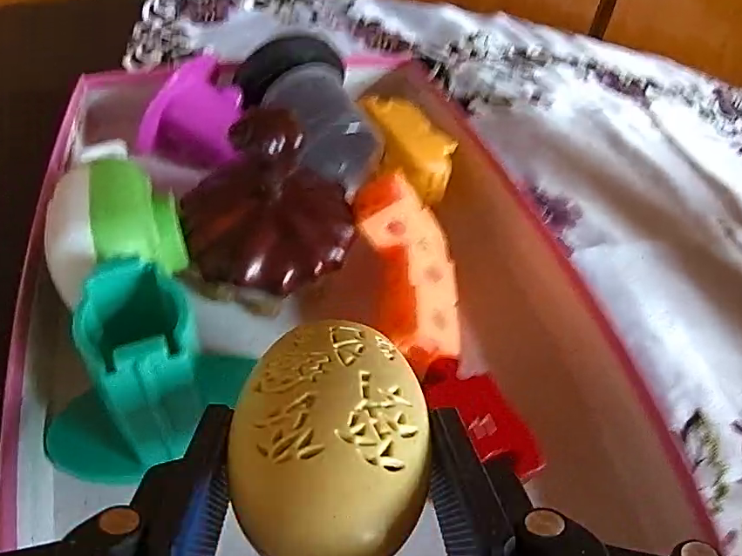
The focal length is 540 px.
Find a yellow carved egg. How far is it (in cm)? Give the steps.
Position in the image: (330, 426)
Edge pixels: (228, 451), (428, 451)
Apparent size = 428 − 228 = 200 px
Real size ≈ 3.9 cm
Depth = focal length × real size / apparent size = 540 × 3.9 / 200 = 10.5 cm
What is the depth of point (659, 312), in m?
0.220
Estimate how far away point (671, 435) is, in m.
0.139
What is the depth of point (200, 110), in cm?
22.7
